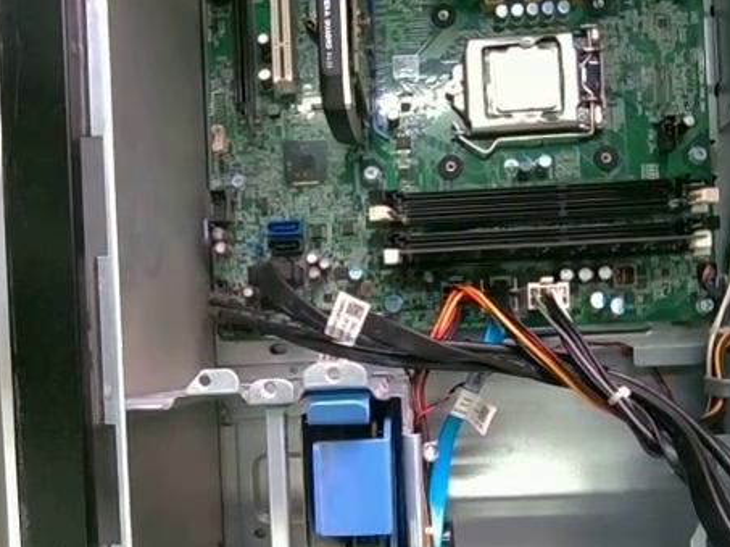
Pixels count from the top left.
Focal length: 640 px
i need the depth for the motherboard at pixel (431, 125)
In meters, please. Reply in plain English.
The depth of the motherboard at pixel (431, 125) is 0.312 m.
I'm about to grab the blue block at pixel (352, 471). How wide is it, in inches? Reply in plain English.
The breadth of the blue block at pixel (352, 471) is about 0.8 in.
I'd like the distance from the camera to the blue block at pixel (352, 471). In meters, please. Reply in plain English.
The blue block at pixel (352, 471) appears at a camera distance of 0.175 m.
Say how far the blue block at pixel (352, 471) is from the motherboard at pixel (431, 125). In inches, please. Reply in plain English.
Measured in 3D, the distance from the blue block at pixel (352, 471) to the motherboard at pixel (431, 125) is 8.0 in.
